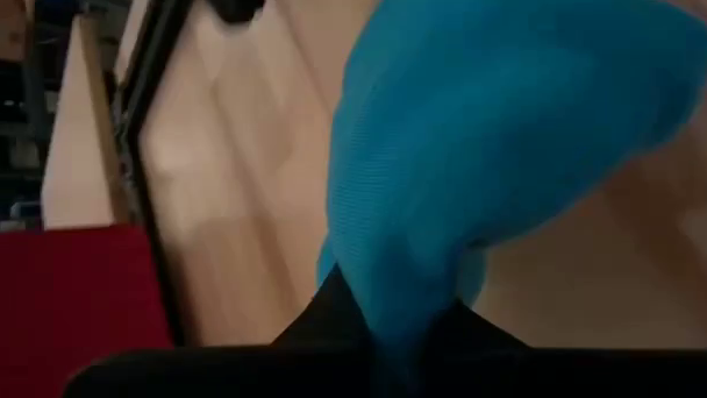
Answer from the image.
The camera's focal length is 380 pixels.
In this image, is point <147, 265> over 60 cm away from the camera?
no
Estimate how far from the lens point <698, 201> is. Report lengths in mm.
141 mm
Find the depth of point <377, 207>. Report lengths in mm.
81 mm
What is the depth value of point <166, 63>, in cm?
52 cm
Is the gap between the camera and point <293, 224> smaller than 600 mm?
yes
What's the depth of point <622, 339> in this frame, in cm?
16 cm
